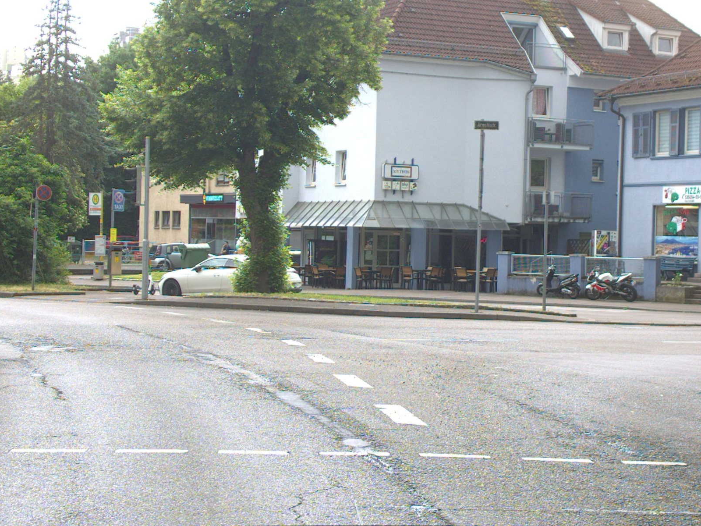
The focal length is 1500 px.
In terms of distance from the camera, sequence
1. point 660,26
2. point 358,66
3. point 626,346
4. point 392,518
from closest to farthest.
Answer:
point 392,518 < point 626,346 < point 358,66 < point 660,26

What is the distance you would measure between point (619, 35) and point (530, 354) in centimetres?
4266

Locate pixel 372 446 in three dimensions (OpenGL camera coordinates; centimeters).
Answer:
(16, -134, -1103)

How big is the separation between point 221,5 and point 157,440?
22919 mm

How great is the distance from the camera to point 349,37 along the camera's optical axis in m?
33.7

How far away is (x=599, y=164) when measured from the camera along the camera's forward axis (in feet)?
200

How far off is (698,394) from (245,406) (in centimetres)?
551

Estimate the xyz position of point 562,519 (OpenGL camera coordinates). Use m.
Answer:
(1.18, -1.41, -8.35)

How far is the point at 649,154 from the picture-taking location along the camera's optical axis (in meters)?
53.9

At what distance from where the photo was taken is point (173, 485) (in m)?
9.20

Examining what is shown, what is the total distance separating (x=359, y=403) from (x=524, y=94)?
45.3 meters

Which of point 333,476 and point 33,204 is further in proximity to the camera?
point 33,204

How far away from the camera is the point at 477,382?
16.7 meters

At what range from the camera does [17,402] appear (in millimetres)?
13591

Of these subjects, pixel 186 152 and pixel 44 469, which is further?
pixel 186 152

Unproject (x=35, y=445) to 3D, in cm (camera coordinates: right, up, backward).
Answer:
(-227, -131, -1082)

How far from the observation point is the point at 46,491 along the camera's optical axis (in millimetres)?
8881

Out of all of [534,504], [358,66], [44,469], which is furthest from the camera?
[358,66]

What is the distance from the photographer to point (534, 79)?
58.1 meters

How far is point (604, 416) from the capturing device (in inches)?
537

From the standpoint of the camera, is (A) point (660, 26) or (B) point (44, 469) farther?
(A) point (660, 26)

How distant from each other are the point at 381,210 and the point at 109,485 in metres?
47.3

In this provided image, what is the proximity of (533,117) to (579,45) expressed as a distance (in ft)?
15.5
